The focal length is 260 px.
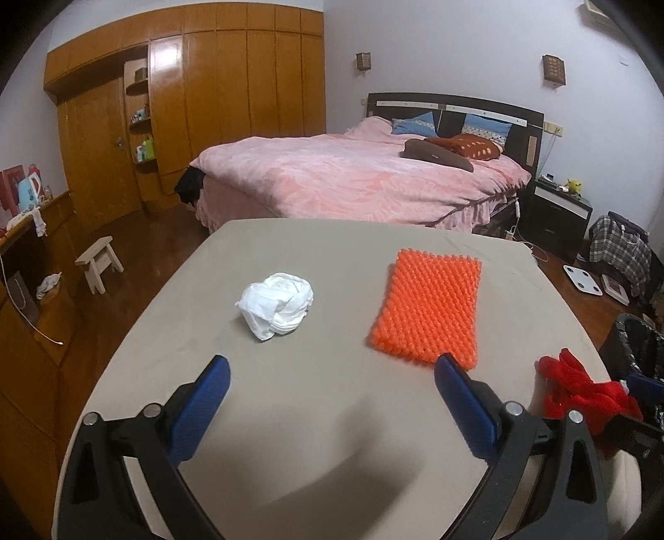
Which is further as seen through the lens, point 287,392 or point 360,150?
point 360,150

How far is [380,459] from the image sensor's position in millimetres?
139

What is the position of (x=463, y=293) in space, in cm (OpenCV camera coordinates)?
(13.7, 1.1, 24.2)

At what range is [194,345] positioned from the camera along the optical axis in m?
0.221

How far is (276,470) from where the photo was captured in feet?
0.434

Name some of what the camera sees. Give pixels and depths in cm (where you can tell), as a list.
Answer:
- pink bed (353, 179): 62.4 cm
- crumpled white wad (276, 305): 21.0 cm
- beige table (316, 416): 16.8 cm
- orange bumpy mat (430, 308): 23.6 cm
- small stool (98, 262)

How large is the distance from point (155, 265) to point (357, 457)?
67.54 inches

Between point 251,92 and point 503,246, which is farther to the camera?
point 251,92

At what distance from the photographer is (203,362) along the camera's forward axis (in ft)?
0.672

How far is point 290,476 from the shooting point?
129 millimetres

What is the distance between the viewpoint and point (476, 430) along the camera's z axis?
0.066m

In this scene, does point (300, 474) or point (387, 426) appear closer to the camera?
point (300, 474)

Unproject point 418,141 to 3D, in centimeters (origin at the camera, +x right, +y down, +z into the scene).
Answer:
(40.4, -66.3, 101.6)

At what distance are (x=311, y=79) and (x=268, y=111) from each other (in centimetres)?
79.6

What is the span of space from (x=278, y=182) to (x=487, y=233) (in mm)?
1011

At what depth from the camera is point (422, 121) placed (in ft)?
6.272

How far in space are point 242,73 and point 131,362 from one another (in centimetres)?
322.1

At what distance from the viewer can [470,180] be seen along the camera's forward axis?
86.4 cm
